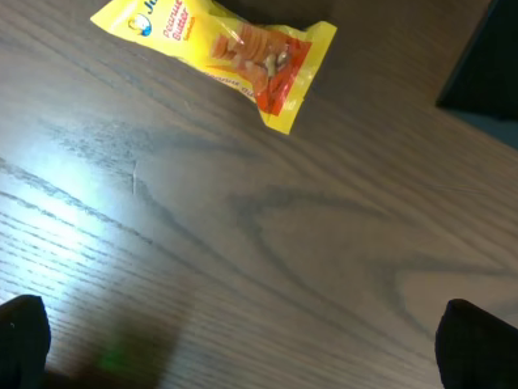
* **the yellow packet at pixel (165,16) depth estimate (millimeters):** 214
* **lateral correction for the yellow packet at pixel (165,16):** left
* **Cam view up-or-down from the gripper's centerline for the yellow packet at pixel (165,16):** up
